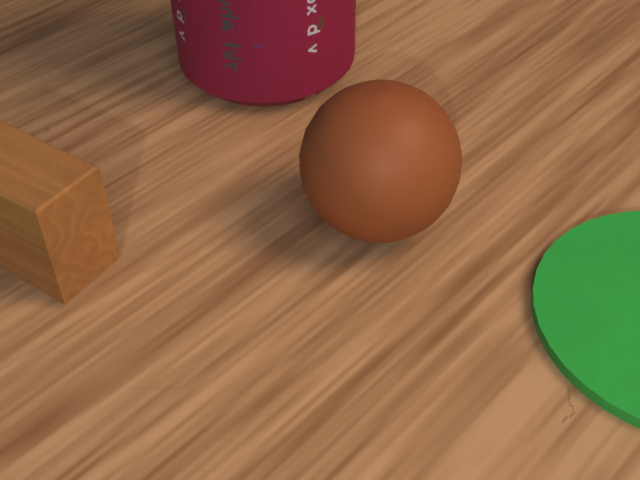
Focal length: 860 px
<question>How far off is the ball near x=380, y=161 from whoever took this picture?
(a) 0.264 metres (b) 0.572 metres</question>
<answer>a</answer>
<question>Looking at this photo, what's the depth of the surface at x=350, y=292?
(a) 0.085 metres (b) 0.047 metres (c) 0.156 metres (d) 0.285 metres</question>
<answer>d</answer>
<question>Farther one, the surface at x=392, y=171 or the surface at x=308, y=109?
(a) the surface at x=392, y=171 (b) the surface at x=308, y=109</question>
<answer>b</answer>
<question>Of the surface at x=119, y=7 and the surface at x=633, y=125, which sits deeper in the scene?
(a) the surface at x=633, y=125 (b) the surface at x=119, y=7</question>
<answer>b</answer>
